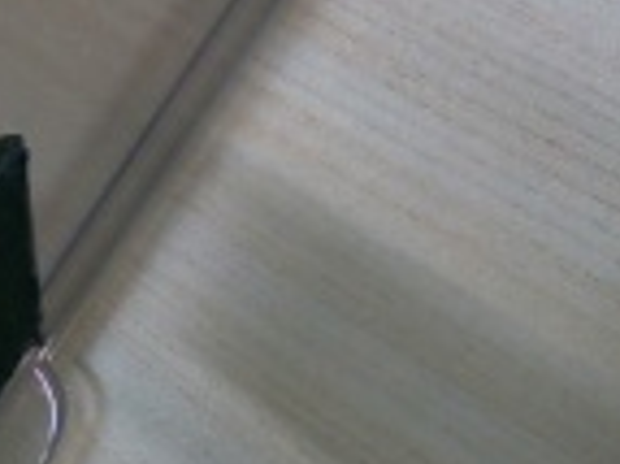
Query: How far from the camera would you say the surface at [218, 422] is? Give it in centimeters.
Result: 12.3 cm.
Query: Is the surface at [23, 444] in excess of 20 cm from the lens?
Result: No.
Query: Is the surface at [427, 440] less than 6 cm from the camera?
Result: No.
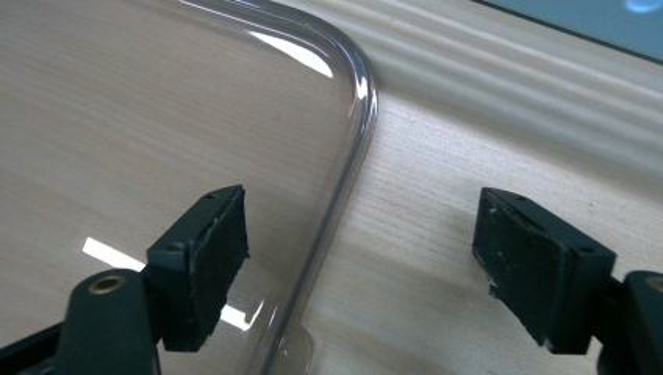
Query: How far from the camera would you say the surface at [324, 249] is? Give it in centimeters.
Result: 11.1 cm.
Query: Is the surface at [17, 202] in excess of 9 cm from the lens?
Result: Yes.
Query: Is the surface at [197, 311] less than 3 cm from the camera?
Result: No.
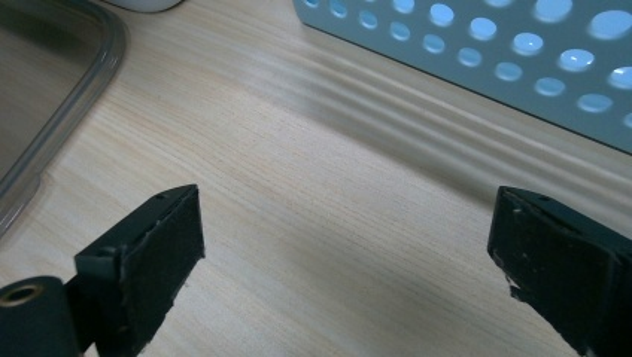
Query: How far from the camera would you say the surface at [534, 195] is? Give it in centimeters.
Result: 7.8 cm.
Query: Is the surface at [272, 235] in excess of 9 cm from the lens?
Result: Yes.
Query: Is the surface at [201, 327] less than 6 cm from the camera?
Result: No.
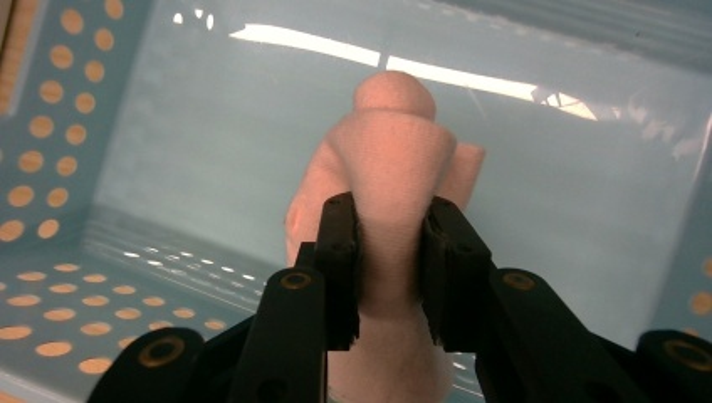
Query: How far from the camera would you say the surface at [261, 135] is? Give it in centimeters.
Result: 17.5 cm.
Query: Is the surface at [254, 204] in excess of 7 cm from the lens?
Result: Yes.
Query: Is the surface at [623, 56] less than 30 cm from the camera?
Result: Yes.
